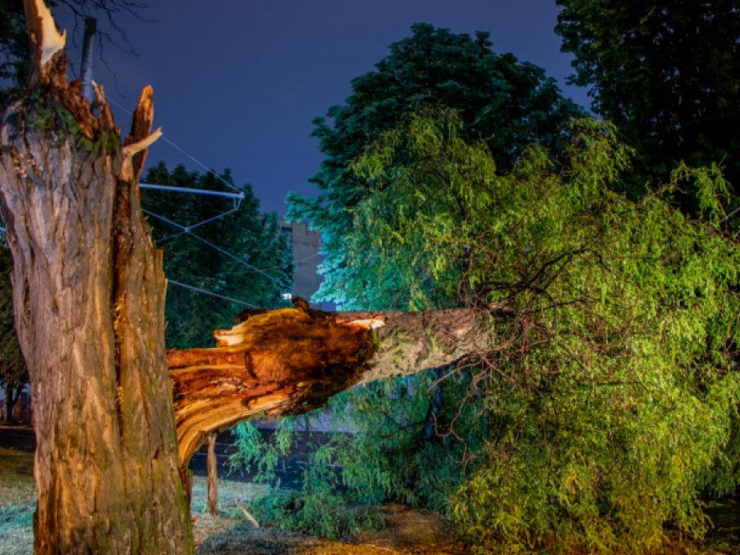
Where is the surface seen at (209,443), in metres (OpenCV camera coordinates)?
(-1.49, 1.54, 5.71)

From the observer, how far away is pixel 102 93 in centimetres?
354

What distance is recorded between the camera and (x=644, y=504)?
572 centimetres

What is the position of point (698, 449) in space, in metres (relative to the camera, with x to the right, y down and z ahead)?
(3.15, 1.65, 5.73)

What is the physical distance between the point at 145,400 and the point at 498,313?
3.64 m

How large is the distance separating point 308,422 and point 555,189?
4.00 meters

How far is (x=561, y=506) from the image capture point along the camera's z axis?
6.04 metres

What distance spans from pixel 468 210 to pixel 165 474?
4653 millimetres

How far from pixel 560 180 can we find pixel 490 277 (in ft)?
4.78

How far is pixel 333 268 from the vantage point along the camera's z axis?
13135 mm

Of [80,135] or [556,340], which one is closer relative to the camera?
[80,135]

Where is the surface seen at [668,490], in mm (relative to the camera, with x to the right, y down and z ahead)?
(2911, 2079, 5834)

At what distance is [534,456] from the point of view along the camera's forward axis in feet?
18.9

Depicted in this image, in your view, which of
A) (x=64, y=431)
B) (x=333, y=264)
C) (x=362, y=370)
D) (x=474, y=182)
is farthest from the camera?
(x=333, y=264)

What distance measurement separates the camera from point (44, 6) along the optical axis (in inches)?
130

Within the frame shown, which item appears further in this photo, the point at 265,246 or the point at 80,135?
the point at 265,246

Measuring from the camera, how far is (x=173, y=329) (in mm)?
21808

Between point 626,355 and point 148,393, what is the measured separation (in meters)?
4.32

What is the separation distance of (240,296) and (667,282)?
18699 mm

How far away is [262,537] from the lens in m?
6.78

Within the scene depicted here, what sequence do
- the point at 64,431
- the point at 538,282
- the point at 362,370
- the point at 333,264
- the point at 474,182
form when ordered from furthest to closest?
the point at 333,264 > the point at 474,182 > the point at 538,282 > the point at 362,370 > the point at 64,431

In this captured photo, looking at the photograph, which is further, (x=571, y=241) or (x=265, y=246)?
(x=265, y=246)

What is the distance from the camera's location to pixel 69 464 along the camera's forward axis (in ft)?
9.77
